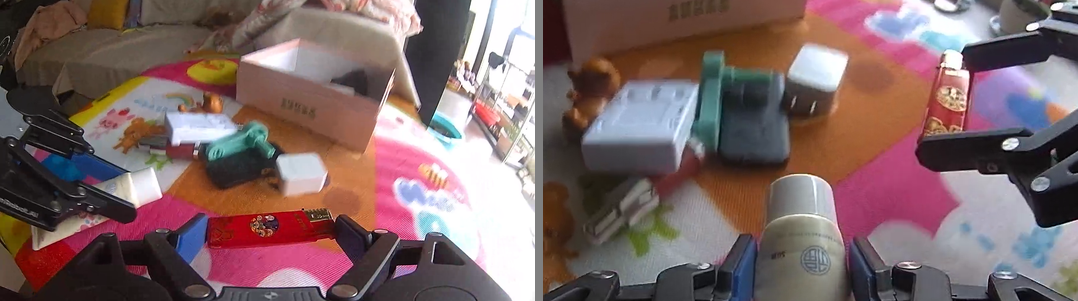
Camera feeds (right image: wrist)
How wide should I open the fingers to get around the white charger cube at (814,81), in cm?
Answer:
3.4cm
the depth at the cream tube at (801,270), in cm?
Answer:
12.4cm
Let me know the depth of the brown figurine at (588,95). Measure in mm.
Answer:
231mm
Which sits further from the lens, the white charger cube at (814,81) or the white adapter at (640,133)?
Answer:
the white charger cube
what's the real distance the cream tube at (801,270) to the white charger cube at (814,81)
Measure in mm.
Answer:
168mm
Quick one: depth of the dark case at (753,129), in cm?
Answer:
25.6cm
